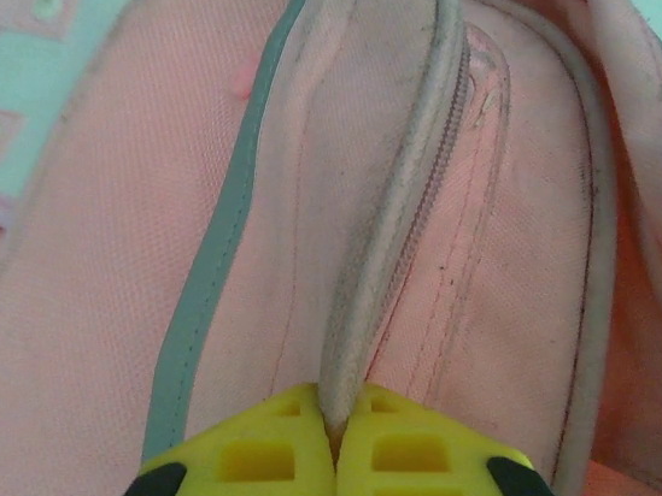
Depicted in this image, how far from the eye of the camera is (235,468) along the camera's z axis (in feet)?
0.225

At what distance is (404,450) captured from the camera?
0.072 meters

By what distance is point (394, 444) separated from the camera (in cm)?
7.2

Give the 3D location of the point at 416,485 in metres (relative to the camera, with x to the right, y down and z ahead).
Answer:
(0.011, 0.029, 0.059)

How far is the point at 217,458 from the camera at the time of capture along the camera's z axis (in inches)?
2.59

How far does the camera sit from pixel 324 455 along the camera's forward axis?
0.066m

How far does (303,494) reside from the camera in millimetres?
58

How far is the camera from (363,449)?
6.8cm

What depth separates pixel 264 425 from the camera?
75 mm

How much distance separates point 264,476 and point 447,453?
1.08 inches

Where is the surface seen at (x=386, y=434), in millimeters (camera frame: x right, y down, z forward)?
(8, 28, 72)

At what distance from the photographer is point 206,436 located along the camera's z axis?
0.071 metres

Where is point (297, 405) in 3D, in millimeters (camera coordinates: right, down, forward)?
(-6, 27, 82)
